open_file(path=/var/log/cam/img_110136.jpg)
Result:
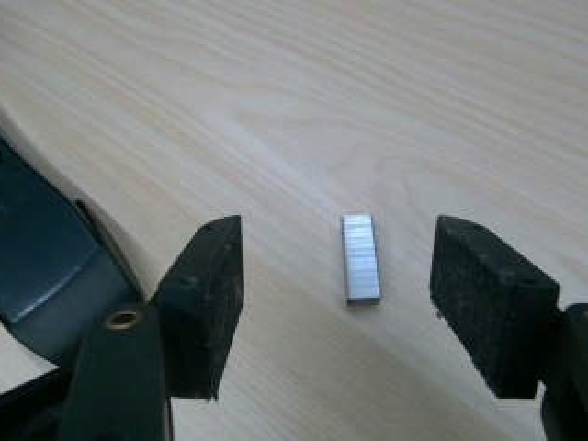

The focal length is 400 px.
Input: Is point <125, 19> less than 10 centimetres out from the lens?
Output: No
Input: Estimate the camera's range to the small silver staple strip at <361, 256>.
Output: 15.3 centimetres
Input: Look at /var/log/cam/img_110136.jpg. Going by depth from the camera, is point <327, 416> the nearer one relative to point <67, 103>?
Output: Yes
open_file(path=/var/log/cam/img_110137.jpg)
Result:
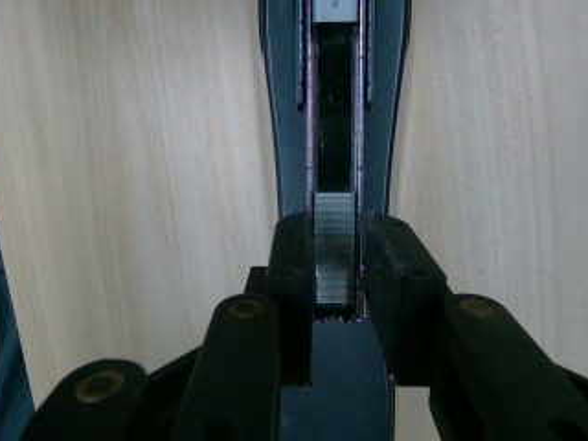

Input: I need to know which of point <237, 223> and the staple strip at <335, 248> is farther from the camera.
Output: Point <237, 223>
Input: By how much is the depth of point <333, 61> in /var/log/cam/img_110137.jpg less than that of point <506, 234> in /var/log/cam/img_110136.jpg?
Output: 6.6 centimetres
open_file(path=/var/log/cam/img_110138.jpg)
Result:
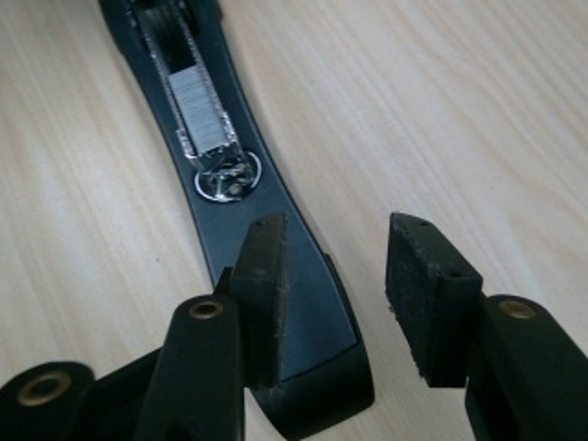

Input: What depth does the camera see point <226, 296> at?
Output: 7.5 centimetres
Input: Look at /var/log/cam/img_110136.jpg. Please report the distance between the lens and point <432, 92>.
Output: 19.2 centimetres
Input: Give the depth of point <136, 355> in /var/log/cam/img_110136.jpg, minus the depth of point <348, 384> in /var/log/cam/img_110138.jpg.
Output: -8.8 centimetres
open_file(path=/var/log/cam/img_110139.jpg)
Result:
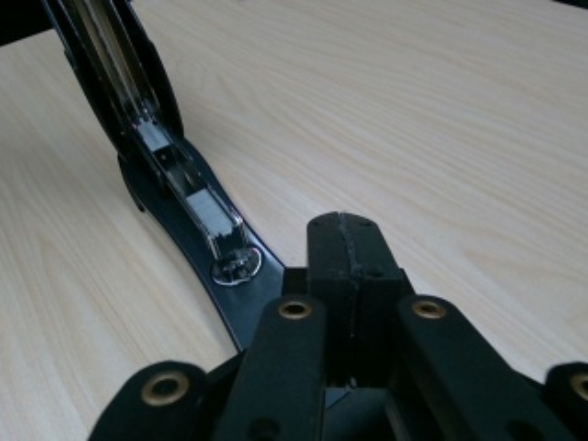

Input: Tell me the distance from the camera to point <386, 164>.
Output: 27.3 centimetres
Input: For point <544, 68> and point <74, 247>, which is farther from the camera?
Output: Point <544, 68>
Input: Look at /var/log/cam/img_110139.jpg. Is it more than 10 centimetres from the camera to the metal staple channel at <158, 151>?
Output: Yes
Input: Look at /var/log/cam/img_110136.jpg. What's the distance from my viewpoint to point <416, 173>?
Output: 17.5 centimetres
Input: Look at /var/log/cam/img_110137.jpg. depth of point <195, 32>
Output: 15.4 centimetres
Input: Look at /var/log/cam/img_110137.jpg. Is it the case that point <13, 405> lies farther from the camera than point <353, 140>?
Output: Yes
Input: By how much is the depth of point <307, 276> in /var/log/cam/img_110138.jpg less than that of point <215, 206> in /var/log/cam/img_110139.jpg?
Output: 4.1 centimetres
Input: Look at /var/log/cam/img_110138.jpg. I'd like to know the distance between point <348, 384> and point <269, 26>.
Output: 17.8 centimetres
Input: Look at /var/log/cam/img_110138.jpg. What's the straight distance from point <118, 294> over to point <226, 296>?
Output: 11.6 centimetres
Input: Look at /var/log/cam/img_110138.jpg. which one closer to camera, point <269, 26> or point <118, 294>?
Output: Point <118, 294>
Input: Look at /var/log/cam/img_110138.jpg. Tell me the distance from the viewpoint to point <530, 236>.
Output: 17.7 centimetres
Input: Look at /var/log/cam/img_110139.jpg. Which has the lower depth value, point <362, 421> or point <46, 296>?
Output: Point <362, 421>
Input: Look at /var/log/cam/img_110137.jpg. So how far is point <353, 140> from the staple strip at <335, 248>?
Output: 2.6 centimetres
